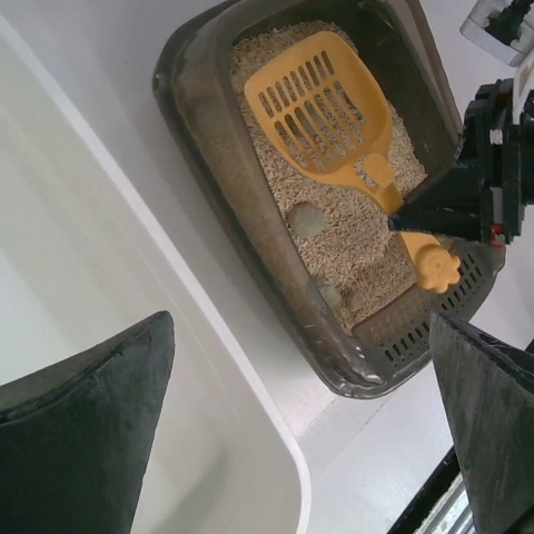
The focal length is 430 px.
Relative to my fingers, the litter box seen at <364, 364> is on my right.
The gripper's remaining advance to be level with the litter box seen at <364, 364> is 8.6 centimeters.
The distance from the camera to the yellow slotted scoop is 36.6 centimeters.
